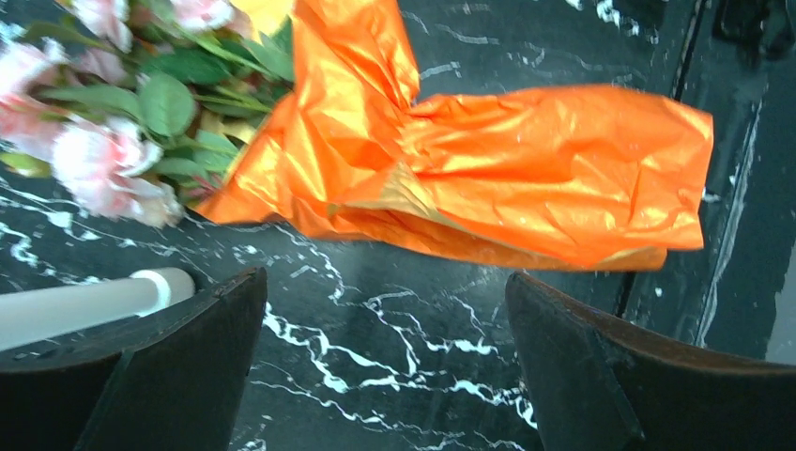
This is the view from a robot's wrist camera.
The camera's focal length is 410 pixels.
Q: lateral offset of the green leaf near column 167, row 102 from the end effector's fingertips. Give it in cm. Left 14.1 centimetres
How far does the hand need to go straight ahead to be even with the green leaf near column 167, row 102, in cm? 14.5 centimetres
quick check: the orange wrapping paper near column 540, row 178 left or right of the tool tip Right
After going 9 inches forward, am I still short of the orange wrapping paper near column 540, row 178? Nope
